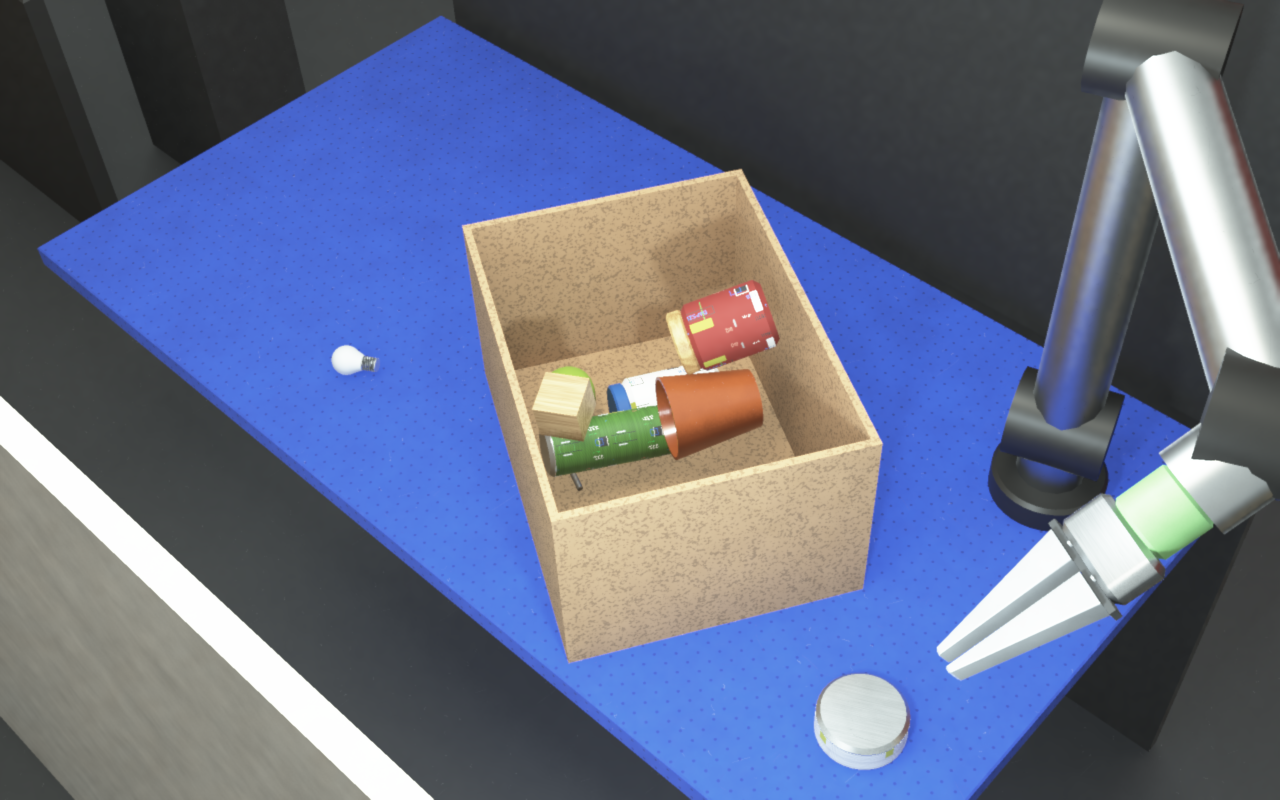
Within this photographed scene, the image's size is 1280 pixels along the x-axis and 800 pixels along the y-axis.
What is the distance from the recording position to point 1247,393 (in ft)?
3.229

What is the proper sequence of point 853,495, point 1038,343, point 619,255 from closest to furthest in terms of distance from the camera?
point 853,495 < point 619,255 < point 1038,343

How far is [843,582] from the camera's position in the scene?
1.469 metres

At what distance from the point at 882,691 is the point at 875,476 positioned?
7.74 inches

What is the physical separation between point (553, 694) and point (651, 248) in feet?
2.612

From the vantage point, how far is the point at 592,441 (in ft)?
4.910

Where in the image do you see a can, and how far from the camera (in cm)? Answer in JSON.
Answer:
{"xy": [861, 721], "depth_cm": 134.8}

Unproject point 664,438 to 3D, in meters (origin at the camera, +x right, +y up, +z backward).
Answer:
(0.025, -0.039, -1.516)

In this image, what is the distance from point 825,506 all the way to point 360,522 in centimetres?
51.5

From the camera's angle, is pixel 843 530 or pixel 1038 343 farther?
pixel 1038 343

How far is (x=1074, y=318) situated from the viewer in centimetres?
134.6

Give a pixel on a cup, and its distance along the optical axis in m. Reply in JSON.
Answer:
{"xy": [707, 409], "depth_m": 1.442}

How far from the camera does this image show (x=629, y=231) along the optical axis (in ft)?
5.242

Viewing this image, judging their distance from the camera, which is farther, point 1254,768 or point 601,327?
point 1254,768

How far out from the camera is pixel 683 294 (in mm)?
1687

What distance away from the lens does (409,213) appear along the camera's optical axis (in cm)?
189.6

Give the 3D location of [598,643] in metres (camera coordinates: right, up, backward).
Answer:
(-0.039, -0.231, -1.430)

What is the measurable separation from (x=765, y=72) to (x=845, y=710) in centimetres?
82.1

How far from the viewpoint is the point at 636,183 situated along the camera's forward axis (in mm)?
1921
